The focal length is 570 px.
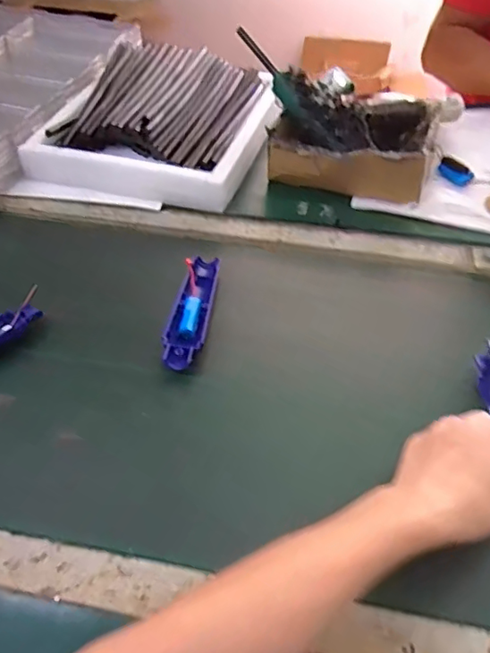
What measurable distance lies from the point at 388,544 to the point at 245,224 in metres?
0.461

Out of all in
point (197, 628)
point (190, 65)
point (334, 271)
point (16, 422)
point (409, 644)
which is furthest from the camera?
point (190, 65)

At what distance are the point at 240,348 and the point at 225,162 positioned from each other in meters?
0.270

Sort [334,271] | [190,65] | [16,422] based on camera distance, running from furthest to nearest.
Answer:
[190,65] > [334,271] > [16,422]

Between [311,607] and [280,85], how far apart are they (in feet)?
2.207

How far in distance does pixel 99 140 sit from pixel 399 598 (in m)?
0.670

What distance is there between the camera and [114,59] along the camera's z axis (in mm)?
906

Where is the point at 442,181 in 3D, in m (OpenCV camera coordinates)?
(0.267, -0.196, 0.776)

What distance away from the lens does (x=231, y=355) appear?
58.1cm

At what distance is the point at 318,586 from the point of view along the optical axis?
11.76 inches

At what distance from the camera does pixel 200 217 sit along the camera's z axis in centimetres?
71.4

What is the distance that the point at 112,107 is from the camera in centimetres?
83.4

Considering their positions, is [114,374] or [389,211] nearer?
[114,374]

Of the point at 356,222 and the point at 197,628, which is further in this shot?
the point at 356,222

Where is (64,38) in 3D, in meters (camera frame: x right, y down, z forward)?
(-0.347, -0.552, 1.104)

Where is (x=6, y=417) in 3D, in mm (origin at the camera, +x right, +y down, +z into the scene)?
(-222, 85, 520)

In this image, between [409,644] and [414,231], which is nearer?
[409,644]

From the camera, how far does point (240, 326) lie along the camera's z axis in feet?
1.939

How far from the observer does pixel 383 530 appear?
336 millimetres

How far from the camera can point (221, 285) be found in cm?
62.0

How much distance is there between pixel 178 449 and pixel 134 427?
6.0 centimetres

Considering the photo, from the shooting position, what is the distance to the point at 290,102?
770mm

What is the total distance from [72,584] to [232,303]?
0.314m
